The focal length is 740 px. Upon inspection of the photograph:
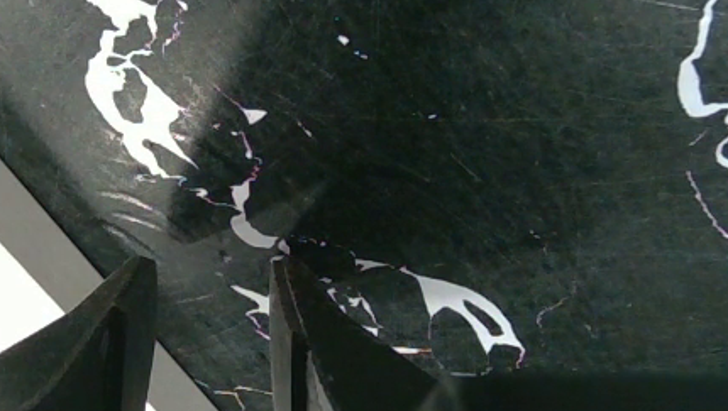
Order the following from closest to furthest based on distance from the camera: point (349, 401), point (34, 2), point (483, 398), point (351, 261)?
1. point (483, 398)
2. point (349, 401)
3. point (34, 2)
4. point (351, 261)

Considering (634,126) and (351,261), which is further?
(351,261)

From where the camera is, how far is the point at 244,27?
115 mm

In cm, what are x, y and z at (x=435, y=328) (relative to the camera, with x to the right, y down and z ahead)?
(1.4, 2.5, 15.4)

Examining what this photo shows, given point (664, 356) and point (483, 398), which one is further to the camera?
point (664, 356)

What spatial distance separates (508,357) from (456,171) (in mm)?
49

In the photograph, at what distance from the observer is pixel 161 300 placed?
0.537 ft

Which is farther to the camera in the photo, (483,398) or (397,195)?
(397,195)

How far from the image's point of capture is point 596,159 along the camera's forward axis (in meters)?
0.122

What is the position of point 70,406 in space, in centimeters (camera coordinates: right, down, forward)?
(-3.3, 2.3, 8.0)

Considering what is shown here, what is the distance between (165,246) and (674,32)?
0.100 metres

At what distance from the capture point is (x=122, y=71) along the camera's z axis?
0.124 metres

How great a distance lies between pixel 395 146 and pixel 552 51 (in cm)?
2.9

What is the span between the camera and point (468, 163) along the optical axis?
0.414 feet

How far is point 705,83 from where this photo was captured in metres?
0.111

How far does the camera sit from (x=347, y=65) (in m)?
0.117

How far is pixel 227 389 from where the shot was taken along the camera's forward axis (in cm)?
18.3

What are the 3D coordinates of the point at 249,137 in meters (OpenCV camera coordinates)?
(-0.021, -0.012, 0.130)

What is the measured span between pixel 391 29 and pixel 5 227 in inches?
3.47

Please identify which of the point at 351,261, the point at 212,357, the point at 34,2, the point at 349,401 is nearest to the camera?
the point at 349,401

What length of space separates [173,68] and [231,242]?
0.133ft

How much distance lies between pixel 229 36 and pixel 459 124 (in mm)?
40

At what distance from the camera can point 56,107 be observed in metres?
0.132
